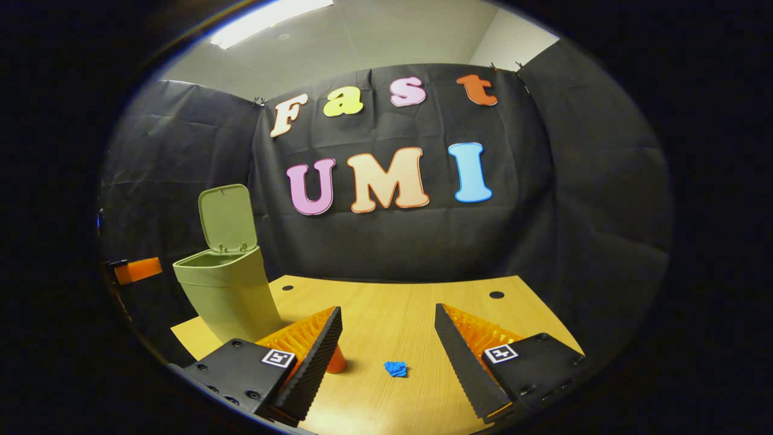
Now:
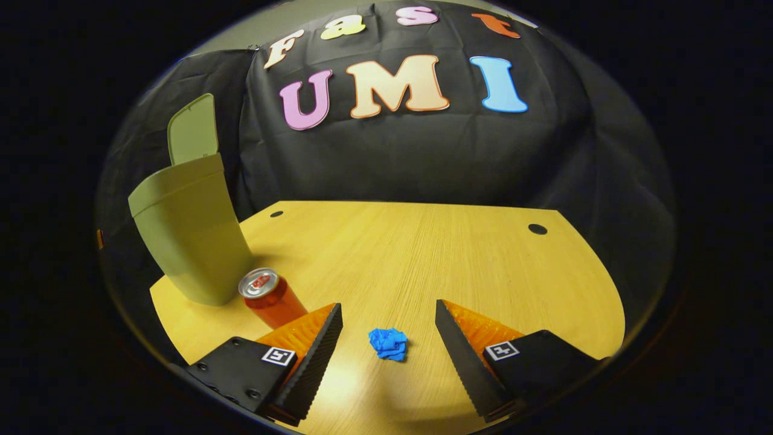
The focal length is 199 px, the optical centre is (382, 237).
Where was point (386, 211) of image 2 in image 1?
[381, 291]
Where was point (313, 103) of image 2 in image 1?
[318, 191]
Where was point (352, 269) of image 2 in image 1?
[365, 335]
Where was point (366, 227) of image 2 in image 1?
[369, 305]
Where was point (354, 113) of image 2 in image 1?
[354, 208]
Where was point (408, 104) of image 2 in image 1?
[397, 201]
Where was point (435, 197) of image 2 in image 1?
[417, 276]
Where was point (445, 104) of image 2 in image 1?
[426, 200]
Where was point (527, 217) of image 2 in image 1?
[490, 286]
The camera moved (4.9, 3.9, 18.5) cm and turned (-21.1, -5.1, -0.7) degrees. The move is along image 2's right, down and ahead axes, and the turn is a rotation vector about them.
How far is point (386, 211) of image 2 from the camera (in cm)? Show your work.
Same point in image 1: (381, 291)
Lens distortion: too large to triangulate
Depth ≈ 54.8 cm
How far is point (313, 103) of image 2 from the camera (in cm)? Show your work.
Same point in image 1: (318, 191)
Lens distortion: too large to triangulate
Depth ≈ 59.2 cm
